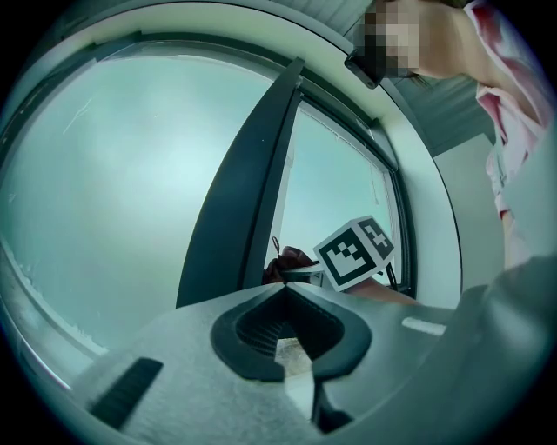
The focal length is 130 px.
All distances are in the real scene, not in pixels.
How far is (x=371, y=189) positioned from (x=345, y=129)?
350 mm

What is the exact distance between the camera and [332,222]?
43.6 cm

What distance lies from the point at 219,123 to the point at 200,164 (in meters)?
0.161

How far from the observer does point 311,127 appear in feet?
1.785

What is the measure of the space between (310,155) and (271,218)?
1.205 ft

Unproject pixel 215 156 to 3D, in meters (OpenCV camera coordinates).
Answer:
(-0.169, -0.163, 0.302)

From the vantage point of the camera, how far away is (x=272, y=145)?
26.2cm

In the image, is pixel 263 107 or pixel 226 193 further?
pixel 263 107

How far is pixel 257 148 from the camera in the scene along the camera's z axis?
242mm

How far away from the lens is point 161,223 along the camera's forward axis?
0.726ft

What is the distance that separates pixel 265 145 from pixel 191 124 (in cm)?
26.3

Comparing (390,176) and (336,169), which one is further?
(390,176)

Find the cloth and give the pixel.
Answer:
[291, 258]

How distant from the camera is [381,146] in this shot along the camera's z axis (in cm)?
87.2

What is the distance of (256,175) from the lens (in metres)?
0.226

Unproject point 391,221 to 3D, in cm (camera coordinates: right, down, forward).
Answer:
(67.1, 1.0, 66.5)

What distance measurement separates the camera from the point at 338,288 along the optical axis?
149 mm
